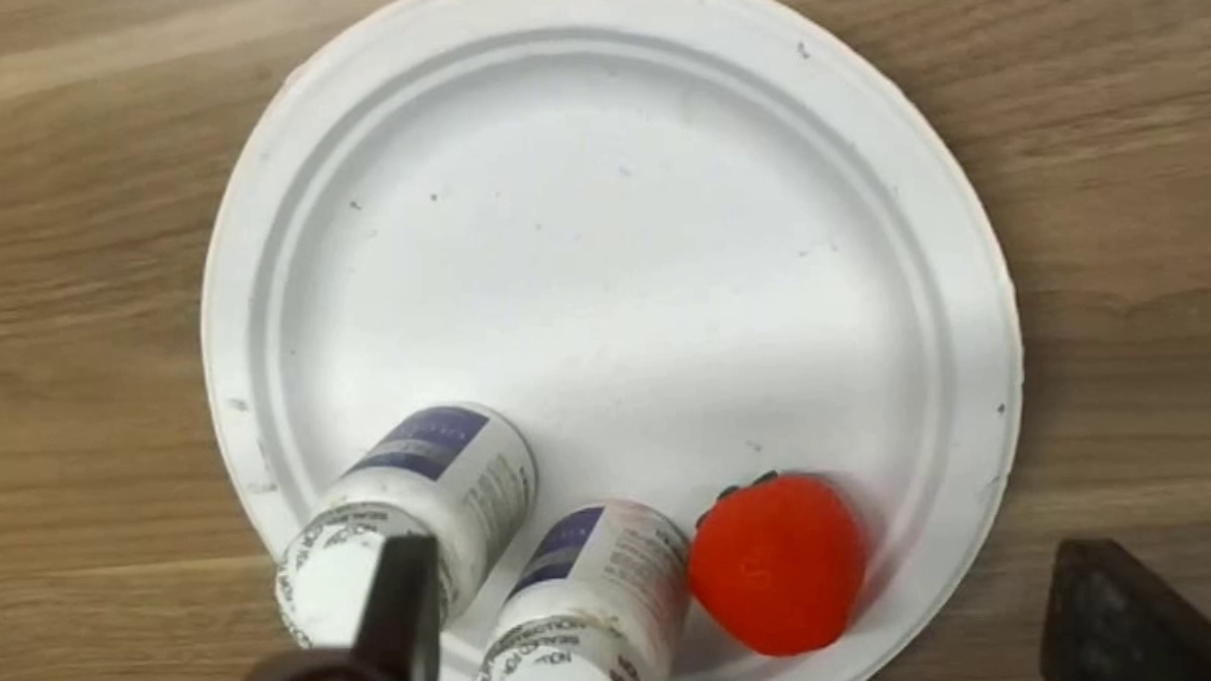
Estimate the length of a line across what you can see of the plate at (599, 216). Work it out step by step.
Actual span ≈ 21.6 cm
Edge pixels: (207, 268), (1017, 429)
Span in the image = sqrt((1017 - 207)^2 + (429 - 268)^2) = 826 px
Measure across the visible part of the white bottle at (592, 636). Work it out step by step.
Actual span ≈ 4.2 cm
Edge pixels: (507, 603), (671, 667)
Span in the image = sqrt((671 - 507)^2 + (667 - 603)^2) = 176 px
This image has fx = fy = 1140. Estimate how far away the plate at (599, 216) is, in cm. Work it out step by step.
Depth = focal length * actual span / span in the image = 1140 * 21.6 / 826 = 29.8 cm
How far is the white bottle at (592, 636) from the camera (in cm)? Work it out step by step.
Depth = focal length * actual span / span in the image = 1140 * 4.2 / 176 = 27.2 cm
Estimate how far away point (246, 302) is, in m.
0.32
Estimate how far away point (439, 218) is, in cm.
31.5
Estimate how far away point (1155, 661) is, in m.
0.13
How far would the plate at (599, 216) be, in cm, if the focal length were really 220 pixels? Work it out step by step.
Depth = focal length * actual span / span in the image = 220 * 21.6 / 826 = 5.8 cm
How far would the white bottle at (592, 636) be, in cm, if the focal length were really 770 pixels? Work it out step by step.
Depth = focal length * actual span / span in the image = 770 * 4.2 / 176 = 18.4 cm
